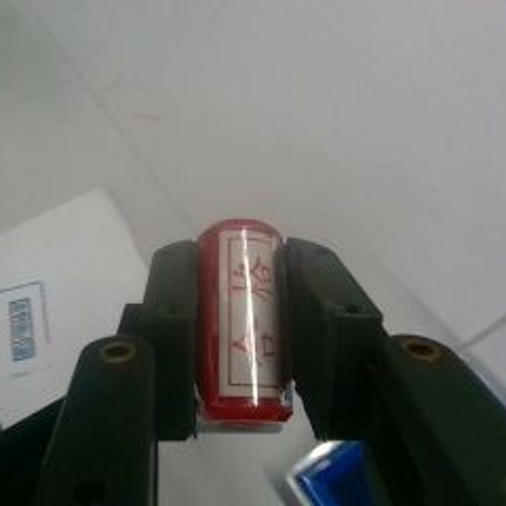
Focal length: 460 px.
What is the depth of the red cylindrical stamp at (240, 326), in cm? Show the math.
True size ≈ 4.1 cm
Edge pixels: (234, 219), (246, 422)
Size in the image = √((246 − 234)² + (422 − 219)²) = 203 px
Distance from the camera = focal length × true size ÷ size in the image = 460 × 4.1 ÷ 203 = 9.3 cm
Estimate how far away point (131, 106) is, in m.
0.285
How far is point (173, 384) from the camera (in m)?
0.077
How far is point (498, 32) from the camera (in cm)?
31.6
